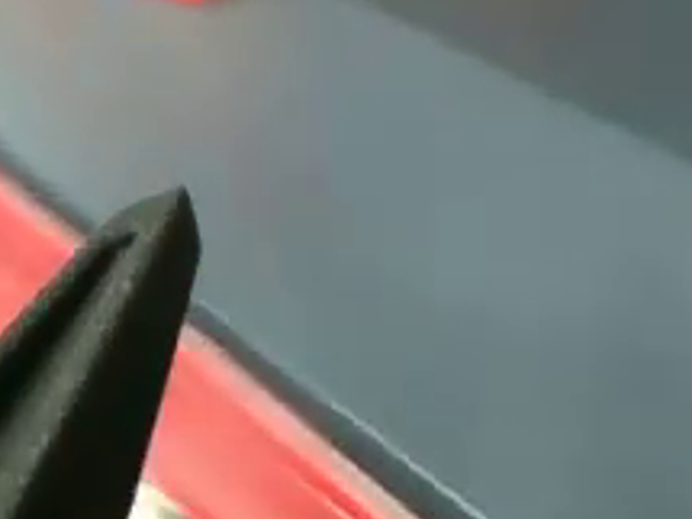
camera-to-point (107, 253) distance: 12 cm
range to point (252, 507): 28 cm
point (88, 336) observed depth: 10 cm
point (252, 507)–point (107, 253) distance: 17 cm
sensor-to-point (284, 124) distance: 34 cm
nearest pick (point (548, 456), point (62, 20)): point (548, 456)
distance from camera to point (436, 27): 37 cm
